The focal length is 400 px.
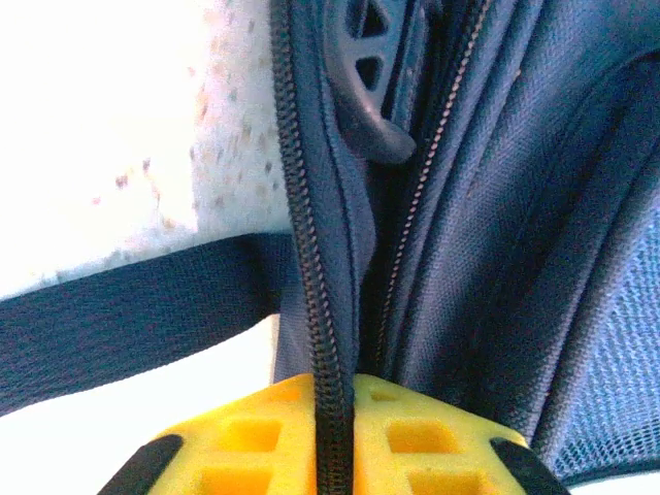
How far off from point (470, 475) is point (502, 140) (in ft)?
0.24

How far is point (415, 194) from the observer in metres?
0.09

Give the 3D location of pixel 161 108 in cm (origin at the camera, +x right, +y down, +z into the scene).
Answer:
(-3.9, -3.2, 9.3)

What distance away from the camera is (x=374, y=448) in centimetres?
6.1

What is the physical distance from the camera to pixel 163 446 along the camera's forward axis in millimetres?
61

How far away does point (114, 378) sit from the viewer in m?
0.09

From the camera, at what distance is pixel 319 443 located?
70 mm

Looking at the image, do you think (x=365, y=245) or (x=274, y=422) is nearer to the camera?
(x=274, y=422)

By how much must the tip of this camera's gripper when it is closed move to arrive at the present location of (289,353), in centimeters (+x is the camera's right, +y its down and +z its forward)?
(-1.2, -0.6, 1.2)

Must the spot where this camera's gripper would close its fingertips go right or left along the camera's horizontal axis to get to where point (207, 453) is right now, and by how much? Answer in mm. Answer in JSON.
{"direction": "left", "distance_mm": 20}

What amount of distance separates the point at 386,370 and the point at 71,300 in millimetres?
73

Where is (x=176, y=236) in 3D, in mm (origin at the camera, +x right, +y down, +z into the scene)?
(-38, -3, 100)

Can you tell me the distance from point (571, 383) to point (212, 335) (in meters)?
0.08

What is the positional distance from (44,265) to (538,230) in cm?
11.8

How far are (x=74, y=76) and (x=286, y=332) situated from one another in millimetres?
76

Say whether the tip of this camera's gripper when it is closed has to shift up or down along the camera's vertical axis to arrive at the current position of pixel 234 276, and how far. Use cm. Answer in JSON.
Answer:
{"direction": "up", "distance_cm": 2.7}

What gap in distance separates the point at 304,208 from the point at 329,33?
0.106ft

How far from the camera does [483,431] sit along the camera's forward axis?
64 millimetres

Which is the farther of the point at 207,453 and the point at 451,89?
the point at 451,89

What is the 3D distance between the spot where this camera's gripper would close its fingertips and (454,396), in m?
0.03

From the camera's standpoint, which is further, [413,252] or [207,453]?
[413,252]

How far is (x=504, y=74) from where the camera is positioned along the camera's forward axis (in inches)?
3.47

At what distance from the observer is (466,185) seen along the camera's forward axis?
0.298 feet

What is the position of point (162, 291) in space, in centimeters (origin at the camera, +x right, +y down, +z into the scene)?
(-3.9, 1.0, 9.3)

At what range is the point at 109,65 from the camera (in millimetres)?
86
